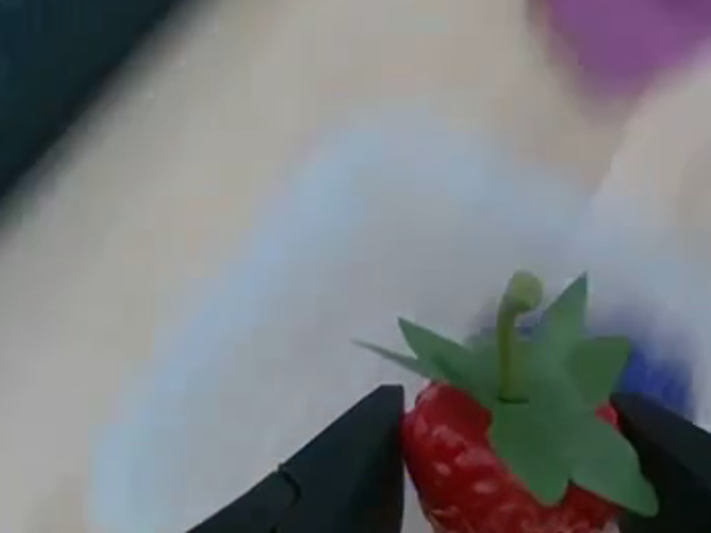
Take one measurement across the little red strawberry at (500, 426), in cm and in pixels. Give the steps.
True size: about 3.0 cm
Opposite edges: (406, 458), (611, 390)
Apparent size = sqrt((611 - 406)^2 + (458 - 390)^2) = 216 px
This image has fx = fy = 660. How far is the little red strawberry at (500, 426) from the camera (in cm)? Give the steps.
Depth = focal length * true size / apparent size = 660 * 3.0 / 216 = 9.2 cm
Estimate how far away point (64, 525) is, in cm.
17.6
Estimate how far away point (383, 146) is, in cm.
22.4
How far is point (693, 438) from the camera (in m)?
0.085
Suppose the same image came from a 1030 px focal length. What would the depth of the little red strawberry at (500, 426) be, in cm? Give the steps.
Depth = focal length * true size / apparent size = 1030 * 3.0 / 216 = 14.3 cm
